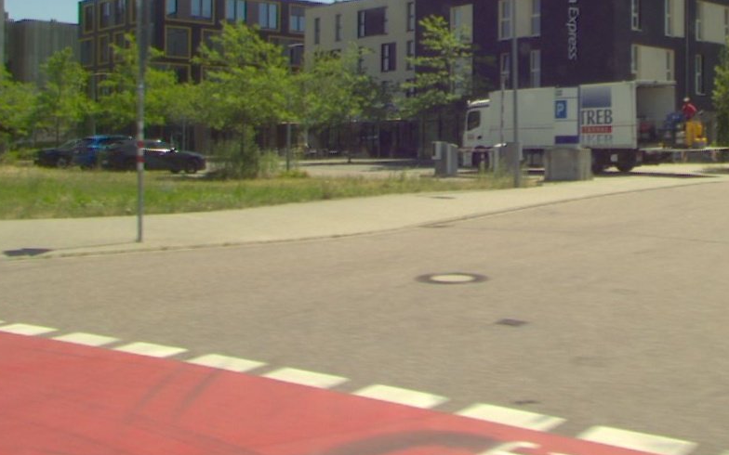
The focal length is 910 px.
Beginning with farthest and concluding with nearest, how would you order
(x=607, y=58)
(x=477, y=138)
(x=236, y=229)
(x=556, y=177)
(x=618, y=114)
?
1. (x=607, y=58)
2. (x=477, y=138)
3. (x=618, y=114)
4. (x=556, y=177)
5. (x=236, y=229)

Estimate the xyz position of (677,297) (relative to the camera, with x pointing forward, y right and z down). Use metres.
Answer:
(8.64, 3.01, 0.66)

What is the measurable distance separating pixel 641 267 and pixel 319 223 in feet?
24.0

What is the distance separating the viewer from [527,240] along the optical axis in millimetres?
13716

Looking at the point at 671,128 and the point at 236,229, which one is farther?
the point at 671,128

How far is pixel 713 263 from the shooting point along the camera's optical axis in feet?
37.2

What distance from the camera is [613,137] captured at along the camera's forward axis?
1299 inches

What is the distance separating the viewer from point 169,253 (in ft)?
40.7

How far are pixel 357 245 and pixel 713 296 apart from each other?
5.78 meters

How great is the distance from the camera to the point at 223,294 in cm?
879

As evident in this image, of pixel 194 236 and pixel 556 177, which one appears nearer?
pixel 194 236

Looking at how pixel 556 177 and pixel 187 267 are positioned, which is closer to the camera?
pixel 187 267

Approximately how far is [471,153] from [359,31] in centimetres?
4098

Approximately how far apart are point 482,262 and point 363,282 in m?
2.10

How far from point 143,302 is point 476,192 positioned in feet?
52.9

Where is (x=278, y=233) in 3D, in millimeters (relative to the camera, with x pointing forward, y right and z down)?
(14844, -1345, 82)

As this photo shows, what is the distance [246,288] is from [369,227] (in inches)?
282

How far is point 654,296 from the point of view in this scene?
8.63 metres

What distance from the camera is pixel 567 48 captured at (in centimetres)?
4822

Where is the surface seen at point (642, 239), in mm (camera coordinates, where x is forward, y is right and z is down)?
(13734, 4254, 185)

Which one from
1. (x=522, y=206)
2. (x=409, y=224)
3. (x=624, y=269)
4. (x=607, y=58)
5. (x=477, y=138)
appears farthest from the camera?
(x=607, y=58)

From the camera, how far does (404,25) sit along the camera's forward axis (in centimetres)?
7325

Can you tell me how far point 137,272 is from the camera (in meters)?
10.5
